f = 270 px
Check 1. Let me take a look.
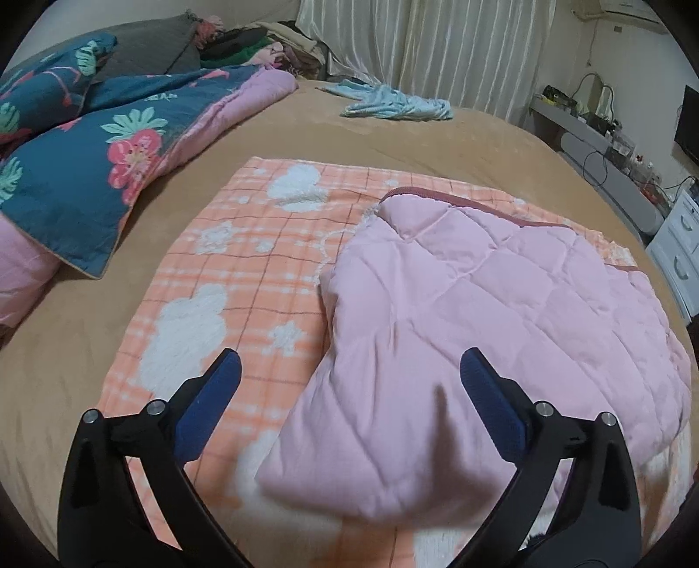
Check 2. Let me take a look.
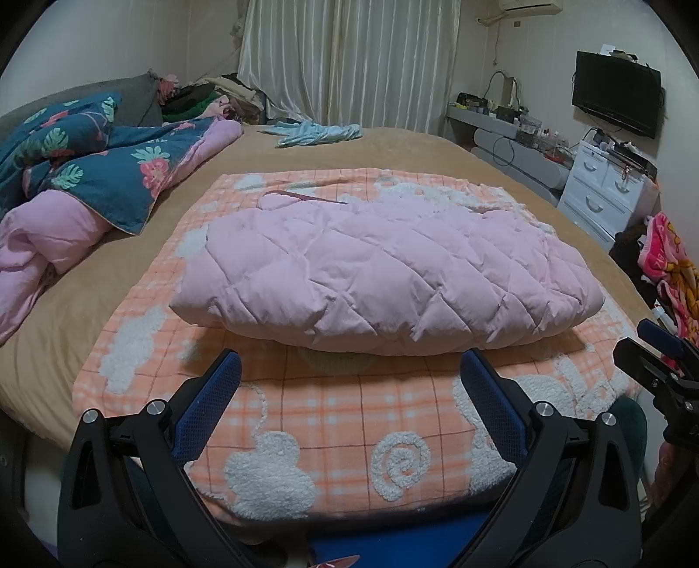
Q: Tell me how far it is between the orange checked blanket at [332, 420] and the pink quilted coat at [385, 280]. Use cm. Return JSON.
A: {"result_cm": 15.0}
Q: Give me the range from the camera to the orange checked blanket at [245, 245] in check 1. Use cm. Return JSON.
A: {"result_cm": 32.1}
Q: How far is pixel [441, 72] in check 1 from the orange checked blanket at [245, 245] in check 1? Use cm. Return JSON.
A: {"result_cm": 248.0}
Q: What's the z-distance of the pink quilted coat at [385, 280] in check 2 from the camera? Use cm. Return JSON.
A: {"result_cm": 25.7}
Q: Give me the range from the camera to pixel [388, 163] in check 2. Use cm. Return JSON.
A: {"result_cm": 93.4}
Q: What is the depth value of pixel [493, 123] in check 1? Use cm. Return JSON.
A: {"result_cm": 102.3}
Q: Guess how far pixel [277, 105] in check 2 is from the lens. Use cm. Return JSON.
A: {"result_cm": 229.0}
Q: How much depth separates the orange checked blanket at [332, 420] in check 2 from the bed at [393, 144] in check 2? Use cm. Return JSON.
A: {"result_cm": 98.3}
